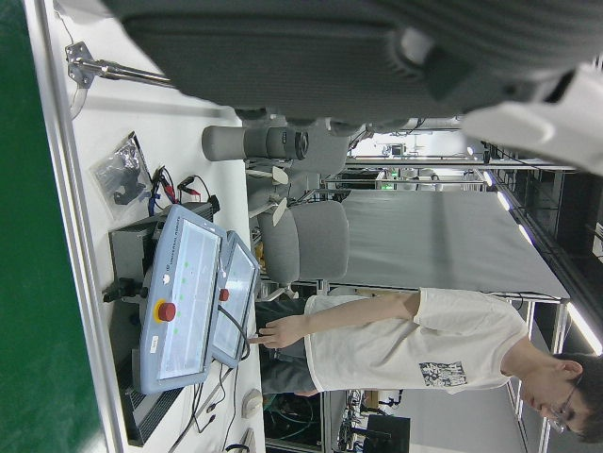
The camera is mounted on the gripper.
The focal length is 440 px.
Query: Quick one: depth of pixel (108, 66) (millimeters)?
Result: About 645 mm from the camera.
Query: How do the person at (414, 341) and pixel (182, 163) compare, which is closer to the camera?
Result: Pixel (182, 163), by the look of it.
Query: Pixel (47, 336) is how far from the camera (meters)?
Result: 0.254 m.
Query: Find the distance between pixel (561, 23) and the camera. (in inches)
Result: The camera is 2.6 in from pixel (561, 23).
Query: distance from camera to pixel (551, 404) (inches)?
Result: Estimated at 43.4 in.
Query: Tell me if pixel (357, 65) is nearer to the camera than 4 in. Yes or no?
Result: yes
